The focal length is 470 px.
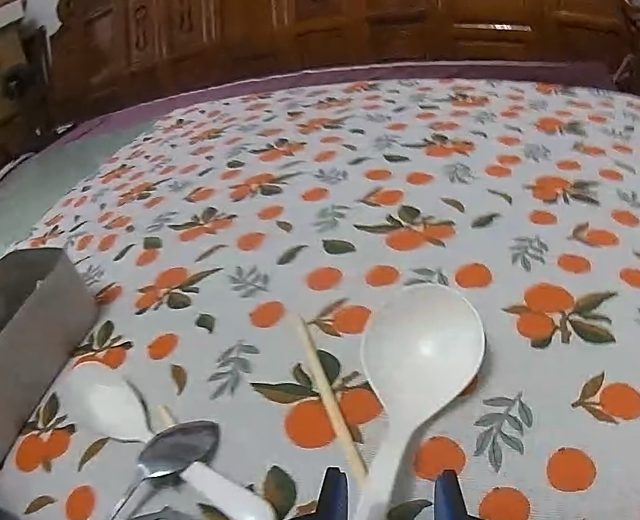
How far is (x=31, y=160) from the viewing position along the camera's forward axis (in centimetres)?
93.9

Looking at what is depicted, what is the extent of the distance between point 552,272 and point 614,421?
0.103 meters

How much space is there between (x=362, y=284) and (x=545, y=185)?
0.171 metres

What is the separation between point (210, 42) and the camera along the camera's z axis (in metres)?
1.406

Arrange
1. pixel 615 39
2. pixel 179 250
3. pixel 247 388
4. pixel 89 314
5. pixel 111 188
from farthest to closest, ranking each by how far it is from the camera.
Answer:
1. pixel 615 39
2. pixel 111 188
3. pixel 179 250
4. pixel 89 314
5. pixel 247 388

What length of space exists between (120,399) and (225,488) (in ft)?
0.325

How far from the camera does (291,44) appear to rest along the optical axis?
129.4cm

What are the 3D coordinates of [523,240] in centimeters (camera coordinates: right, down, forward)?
(12.5, -1.6, 27.3)

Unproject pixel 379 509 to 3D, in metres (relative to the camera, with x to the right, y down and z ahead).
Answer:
(0.021, 0.094, 0.159)

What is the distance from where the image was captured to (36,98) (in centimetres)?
169.9

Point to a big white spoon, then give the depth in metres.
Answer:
[423,344], 0.204 metres

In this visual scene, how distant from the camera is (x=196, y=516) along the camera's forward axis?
0.174 meters

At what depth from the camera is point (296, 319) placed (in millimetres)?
258

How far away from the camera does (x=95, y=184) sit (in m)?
0.573

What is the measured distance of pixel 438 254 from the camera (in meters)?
0.277

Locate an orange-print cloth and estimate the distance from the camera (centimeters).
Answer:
(620, 238), 25.8 centimeters

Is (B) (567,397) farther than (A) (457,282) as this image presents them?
No

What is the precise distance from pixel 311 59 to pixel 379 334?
4.088 ft

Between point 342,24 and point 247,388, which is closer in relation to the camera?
point 247,388
